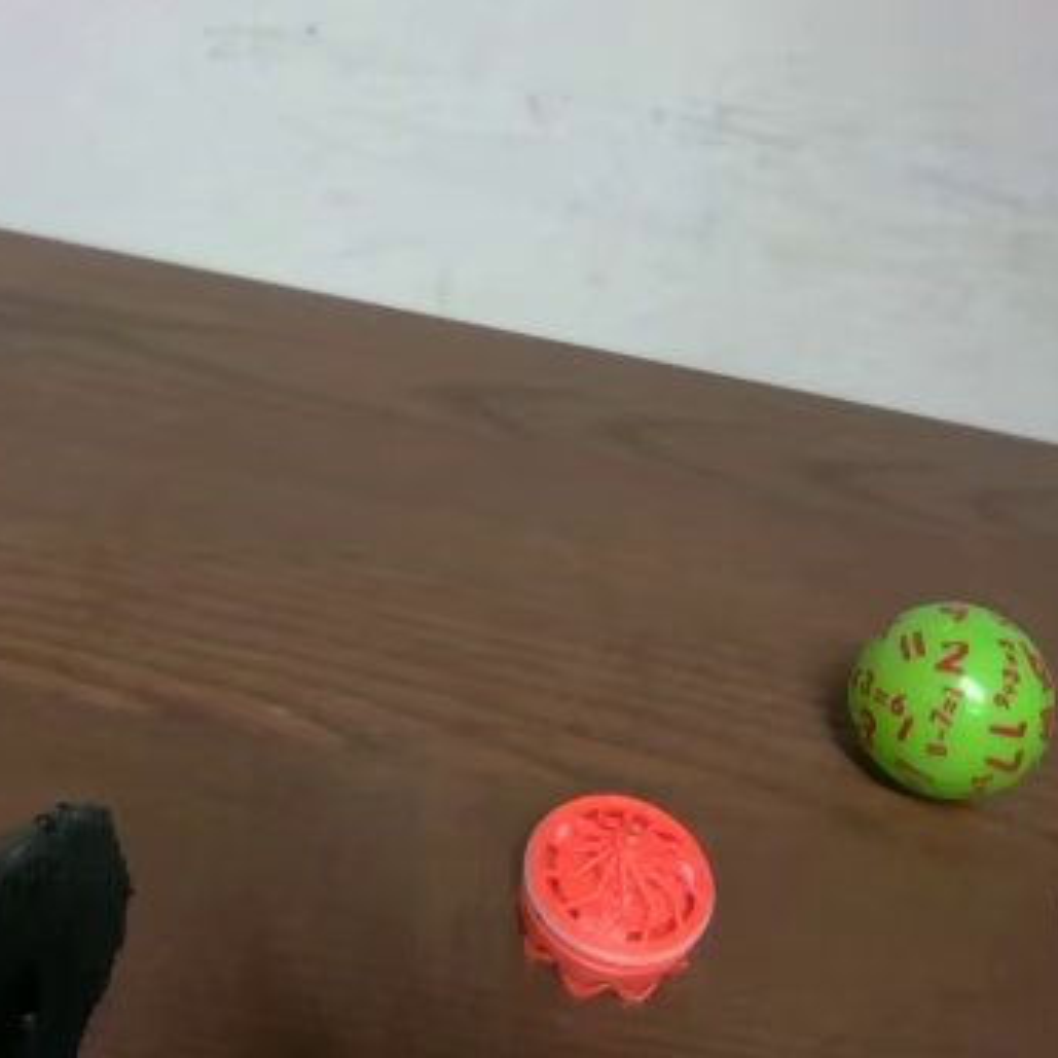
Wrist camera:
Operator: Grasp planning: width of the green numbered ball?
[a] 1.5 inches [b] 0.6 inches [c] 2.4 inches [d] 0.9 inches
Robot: [c] 2.4 inches
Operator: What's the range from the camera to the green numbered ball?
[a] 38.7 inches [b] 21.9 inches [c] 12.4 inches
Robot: [c] 12.4 inches
